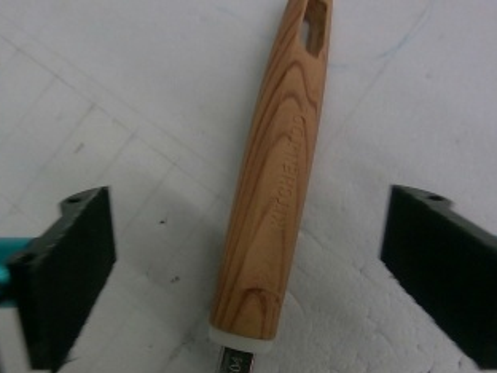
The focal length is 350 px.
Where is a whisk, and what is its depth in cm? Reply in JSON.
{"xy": [277, 168], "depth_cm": 10.3}
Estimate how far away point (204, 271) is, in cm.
11.9
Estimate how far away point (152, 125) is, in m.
0.127
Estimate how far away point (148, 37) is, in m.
0.131
